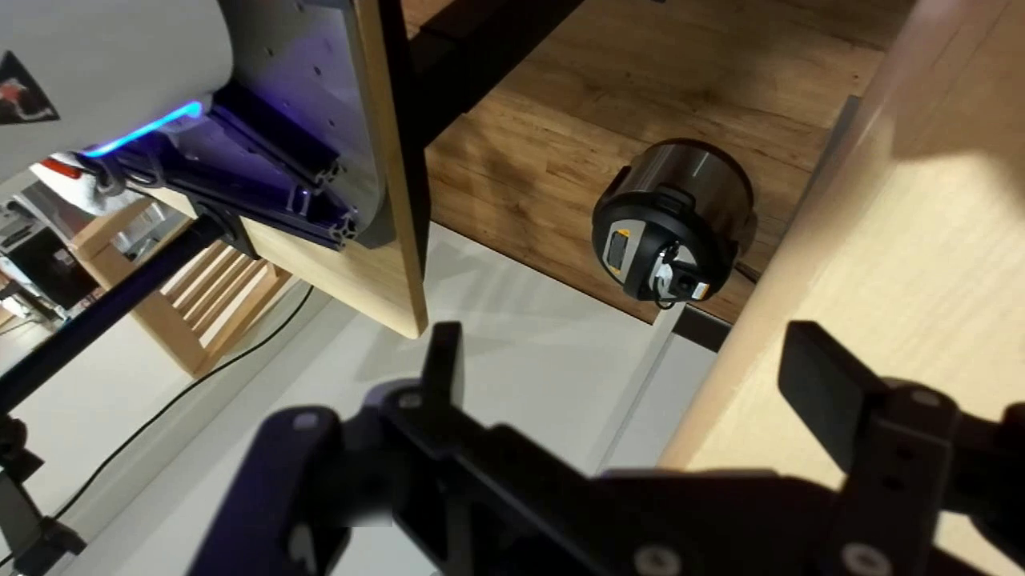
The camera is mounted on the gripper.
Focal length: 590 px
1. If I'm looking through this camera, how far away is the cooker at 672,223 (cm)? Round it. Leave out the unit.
112
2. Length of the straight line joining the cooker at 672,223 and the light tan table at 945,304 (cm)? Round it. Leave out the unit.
83
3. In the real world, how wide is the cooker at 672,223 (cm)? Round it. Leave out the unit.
30
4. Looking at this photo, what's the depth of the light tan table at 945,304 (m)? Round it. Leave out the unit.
0.31
